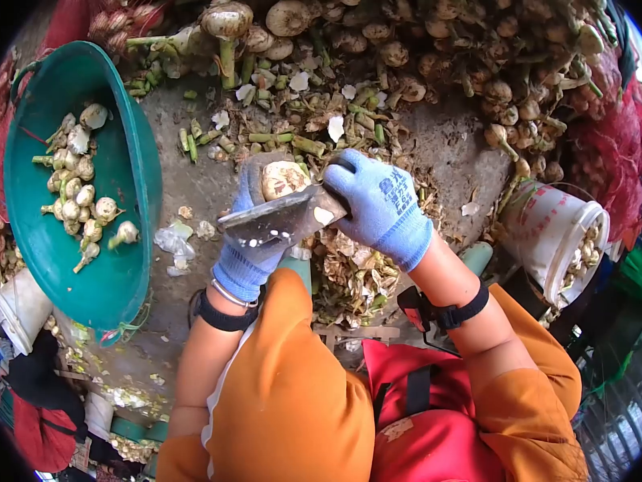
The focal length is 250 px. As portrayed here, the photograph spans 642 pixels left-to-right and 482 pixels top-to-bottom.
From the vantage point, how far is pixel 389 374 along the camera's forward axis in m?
0.331

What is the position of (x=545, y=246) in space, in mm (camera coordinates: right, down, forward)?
(466, 11, 351)

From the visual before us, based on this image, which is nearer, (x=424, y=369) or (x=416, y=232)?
(x=416, y=232)

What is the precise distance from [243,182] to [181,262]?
1.201 feet

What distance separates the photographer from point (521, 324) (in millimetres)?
331

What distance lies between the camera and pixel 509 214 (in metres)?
0.467

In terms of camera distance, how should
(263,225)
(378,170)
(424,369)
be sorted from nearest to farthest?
(263,225) → (378,170) → (424,369)

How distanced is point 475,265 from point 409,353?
29.9cm

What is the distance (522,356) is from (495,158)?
0.442 metres

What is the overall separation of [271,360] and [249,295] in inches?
2.95

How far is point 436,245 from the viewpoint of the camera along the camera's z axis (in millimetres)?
256

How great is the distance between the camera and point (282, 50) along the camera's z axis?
287 millimetres

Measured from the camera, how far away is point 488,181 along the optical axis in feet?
1.515

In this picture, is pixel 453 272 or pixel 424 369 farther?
pixel 424 369

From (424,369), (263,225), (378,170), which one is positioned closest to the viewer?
(263,225)

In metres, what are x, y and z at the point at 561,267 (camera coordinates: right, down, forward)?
(0.458, 0.049, 0.298)

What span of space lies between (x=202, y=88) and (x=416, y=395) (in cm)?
58.9

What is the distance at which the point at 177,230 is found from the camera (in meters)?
0.448

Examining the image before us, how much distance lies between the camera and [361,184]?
223 millimetres

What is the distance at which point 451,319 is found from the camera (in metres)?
0.261

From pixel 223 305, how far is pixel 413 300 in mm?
233

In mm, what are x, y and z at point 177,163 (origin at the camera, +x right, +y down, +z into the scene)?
(-273, -148, 394)
